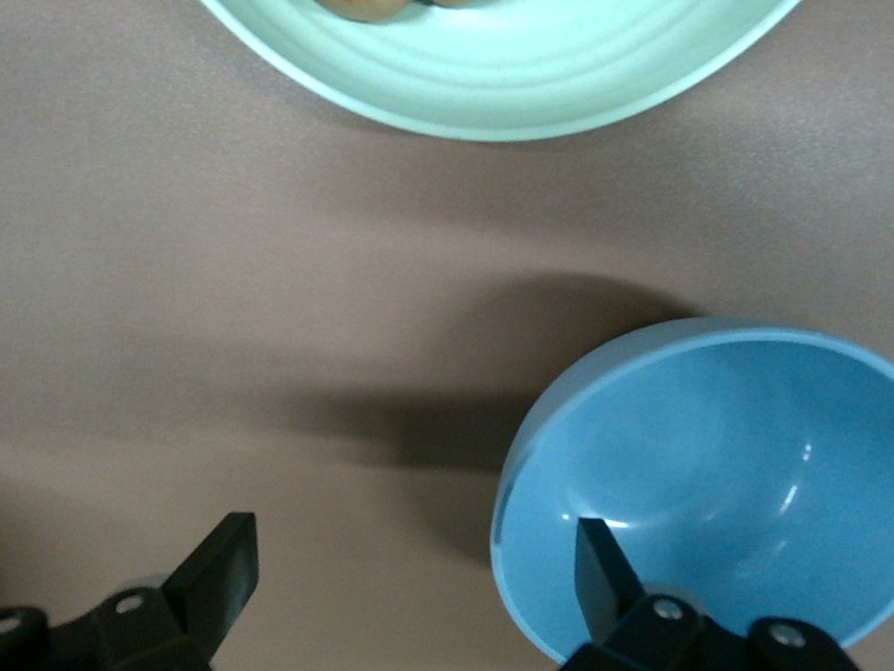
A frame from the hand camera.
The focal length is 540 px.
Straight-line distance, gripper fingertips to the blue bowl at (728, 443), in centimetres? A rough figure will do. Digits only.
12
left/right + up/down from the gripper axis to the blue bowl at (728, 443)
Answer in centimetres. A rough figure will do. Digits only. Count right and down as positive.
(11, -2)
